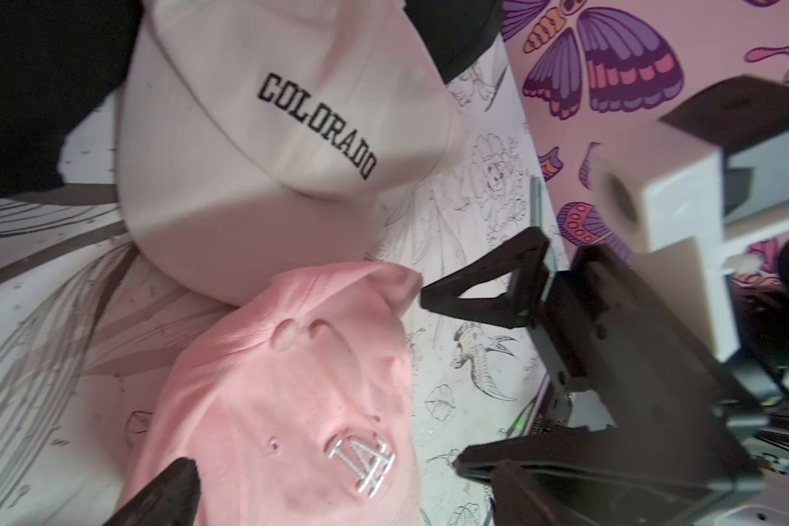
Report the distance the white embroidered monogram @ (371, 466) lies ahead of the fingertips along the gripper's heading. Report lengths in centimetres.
7.2 cm.
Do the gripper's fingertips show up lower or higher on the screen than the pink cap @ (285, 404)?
Lower.
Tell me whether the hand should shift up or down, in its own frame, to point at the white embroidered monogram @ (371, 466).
Down.
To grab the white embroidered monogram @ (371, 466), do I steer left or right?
Right.
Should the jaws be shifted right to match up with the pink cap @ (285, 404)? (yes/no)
No.
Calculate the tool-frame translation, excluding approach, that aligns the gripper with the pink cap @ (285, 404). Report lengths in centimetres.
3.4 cm to the left, 4.6 cm down.
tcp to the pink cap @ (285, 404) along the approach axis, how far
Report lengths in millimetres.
73 mm.
